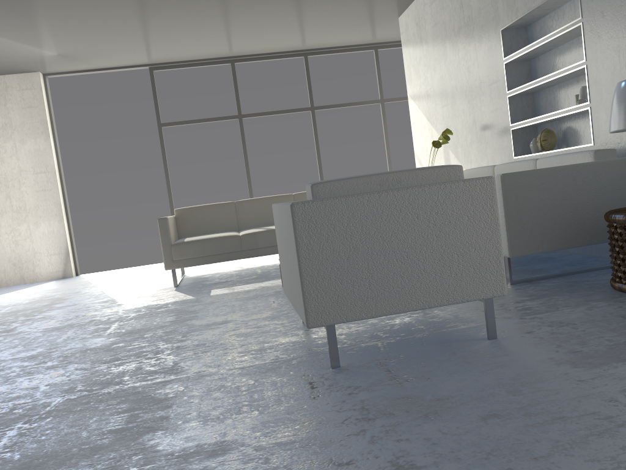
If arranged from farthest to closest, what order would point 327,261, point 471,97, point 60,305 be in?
point 471,97 → point 60,305 → point 327,261

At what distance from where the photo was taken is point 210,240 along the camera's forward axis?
179 inches

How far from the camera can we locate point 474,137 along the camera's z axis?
4811mm

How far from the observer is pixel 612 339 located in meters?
1.82

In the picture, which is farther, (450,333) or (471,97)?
(471,97)

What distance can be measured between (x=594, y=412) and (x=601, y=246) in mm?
2344

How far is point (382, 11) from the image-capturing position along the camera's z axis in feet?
19.5

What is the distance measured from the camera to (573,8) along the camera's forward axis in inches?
142

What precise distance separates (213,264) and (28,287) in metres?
2.17

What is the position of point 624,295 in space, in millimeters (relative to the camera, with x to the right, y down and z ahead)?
(1354, 264, 2356)

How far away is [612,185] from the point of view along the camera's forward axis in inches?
114

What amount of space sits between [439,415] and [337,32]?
5844 mm

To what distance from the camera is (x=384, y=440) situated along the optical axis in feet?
4.30

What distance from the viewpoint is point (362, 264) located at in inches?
74.1

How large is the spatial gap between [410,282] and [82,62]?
229 inches

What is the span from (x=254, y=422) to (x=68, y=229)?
598cm

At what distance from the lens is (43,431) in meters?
1.67

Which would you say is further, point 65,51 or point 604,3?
point 65,51

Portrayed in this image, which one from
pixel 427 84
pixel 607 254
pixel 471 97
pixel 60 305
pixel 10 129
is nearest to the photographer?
pixel 607 254

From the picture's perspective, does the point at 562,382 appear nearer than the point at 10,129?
Yes

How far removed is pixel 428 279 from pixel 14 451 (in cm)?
139

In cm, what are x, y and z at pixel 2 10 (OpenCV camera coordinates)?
(-263, -190, 458)

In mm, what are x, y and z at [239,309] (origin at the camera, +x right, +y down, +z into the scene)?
(-433, 440, 3189)
